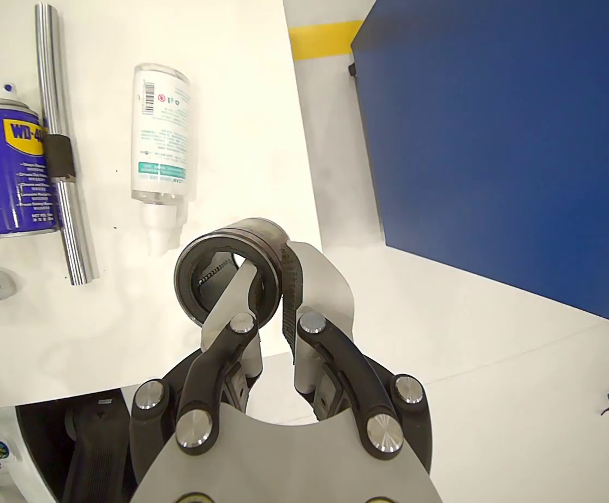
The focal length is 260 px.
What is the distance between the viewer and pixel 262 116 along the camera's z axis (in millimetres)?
229

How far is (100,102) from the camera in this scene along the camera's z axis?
0.207m

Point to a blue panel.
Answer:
(511,135)

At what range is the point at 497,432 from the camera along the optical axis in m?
1.191

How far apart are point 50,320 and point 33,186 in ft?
0.414

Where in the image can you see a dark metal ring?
[227,269]

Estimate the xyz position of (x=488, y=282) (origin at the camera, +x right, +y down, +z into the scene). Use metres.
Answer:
(0.736, 0.129, 1.053)

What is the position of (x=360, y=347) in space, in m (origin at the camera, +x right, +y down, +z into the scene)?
(0.202, 0.371, 1.004)

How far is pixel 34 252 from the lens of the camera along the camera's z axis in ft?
0.718

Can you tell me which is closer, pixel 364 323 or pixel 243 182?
pixel 243 182

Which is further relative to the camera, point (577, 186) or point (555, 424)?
point (555, 424)

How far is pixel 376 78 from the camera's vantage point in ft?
2.168

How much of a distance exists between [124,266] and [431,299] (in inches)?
40.79

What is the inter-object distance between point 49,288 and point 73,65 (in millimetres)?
193

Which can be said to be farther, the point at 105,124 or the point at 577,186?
the point at 577,186

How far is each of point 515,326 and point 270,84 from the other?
138.5cm

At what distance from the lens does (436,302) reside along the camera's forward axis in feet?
3.367

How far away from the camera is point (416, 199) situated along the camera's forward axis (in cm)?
66.0

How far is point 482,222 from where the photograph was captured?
0.485 m
